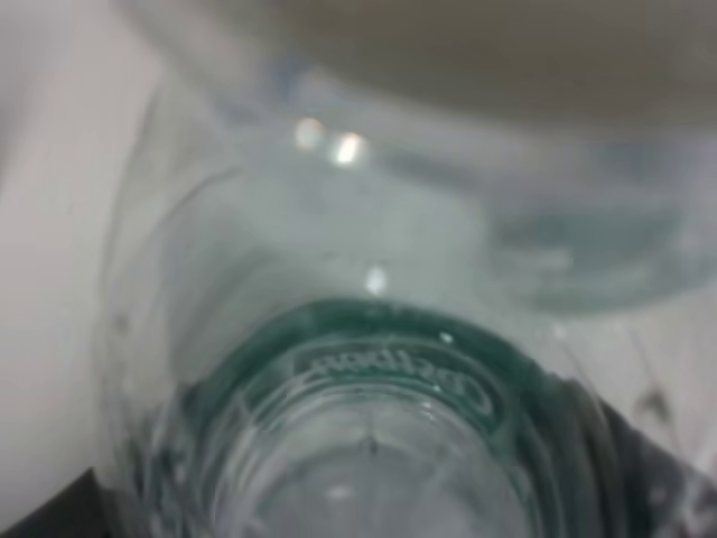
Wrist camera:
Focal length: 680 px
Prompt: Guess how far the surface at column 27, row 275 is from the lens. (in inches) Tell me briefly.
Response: About 10.3 in from the camera.

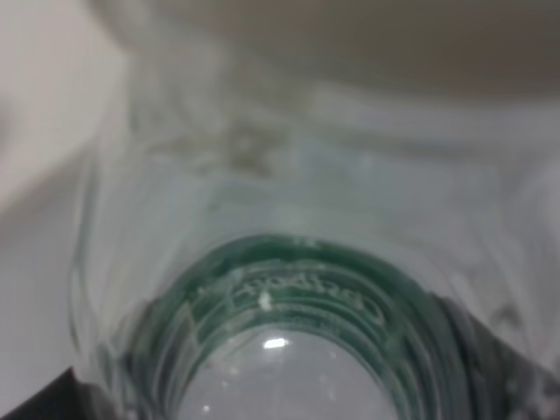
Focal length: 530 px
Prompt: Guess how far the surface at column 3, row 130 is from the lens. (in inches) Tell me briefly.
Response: About 11.0 in from the camera.

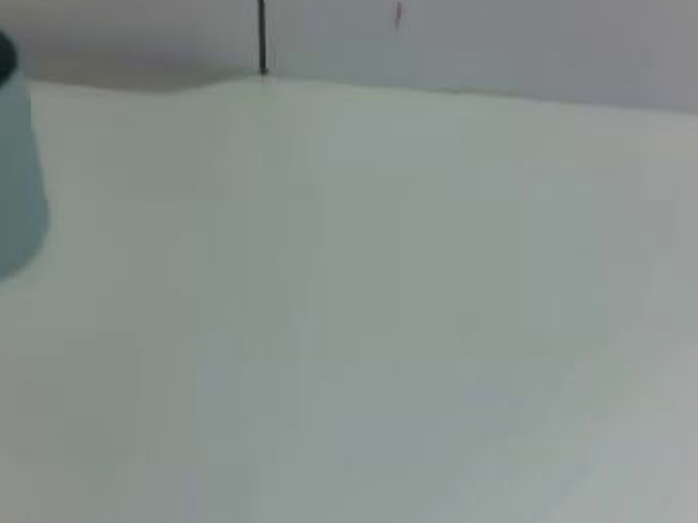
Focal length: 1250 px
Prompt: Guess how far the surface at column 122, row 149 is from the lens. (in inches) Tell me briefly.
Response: About 26.5 in from the camera.

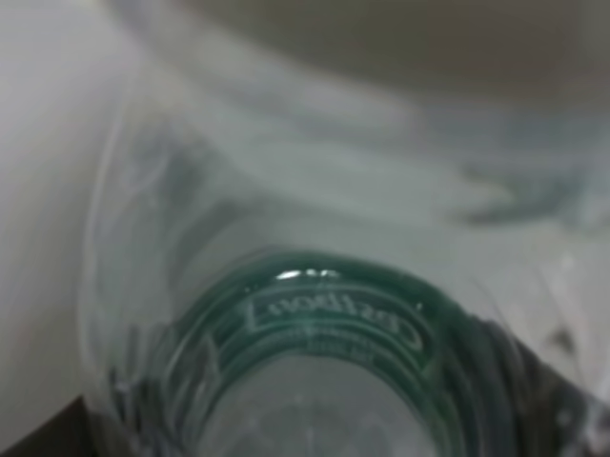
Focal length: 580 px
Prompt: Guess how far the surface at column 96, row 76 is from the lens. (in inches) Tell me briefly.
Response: About 9.0 in from the camera.

